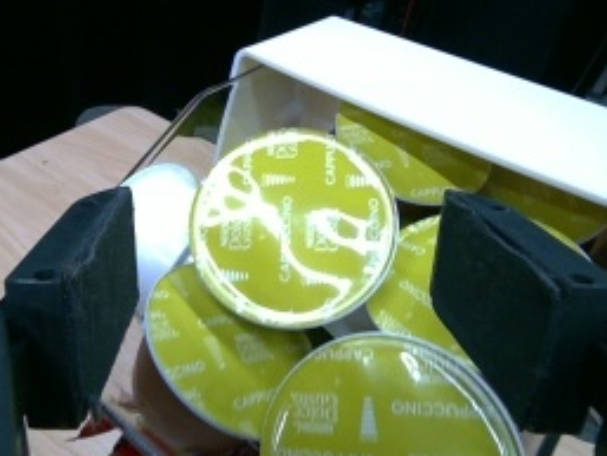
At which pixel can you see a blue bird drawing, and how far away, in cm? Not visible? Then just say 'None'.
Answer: None
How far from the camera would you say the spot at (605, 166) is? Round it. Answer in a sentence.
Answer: It's 15 cm away.
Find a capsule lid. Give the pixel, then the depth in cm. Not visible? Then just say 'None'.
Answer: (291, 230), 13 cm
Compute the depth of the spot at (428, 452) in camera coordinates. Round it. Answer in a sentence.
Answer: I'd say 11 cm.
